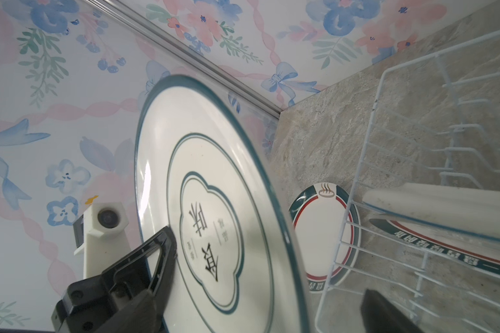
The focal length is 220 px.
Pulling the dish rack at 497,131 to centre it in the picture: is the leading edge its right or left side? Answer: left
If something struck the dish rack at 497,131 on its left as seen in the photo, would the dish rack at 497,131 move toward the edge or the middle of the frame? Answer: the edge
